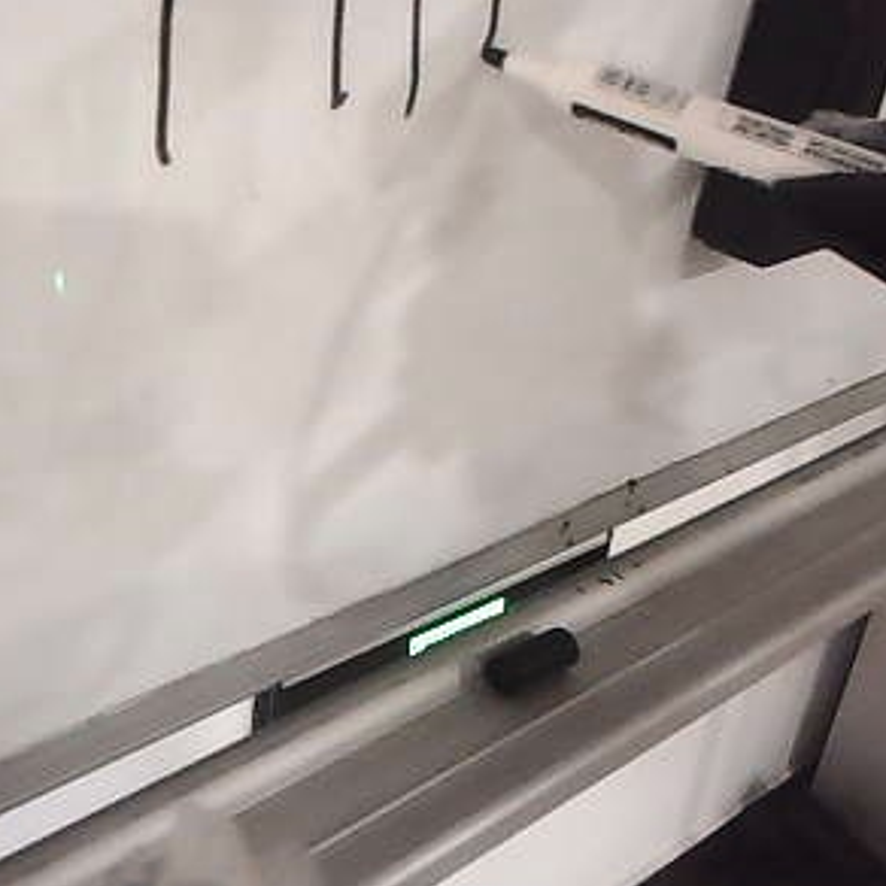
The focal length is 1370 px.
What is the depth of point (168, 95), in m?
0.300
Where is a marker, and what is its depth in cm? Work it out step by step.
Pixel: (723, 135)
Edge pixels: (487, 59), (833, 172)
Size in pixels = √((833 - 487)² + (172 - 59)²) = 364 px
True size ≈ 9.4 cm
Depth = focal length · true size / size in pixels = 1370 · 9.4 / 364 = 35.4 cm
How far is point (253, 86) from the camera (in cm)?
31.5
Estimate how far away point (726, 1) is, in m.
0.419
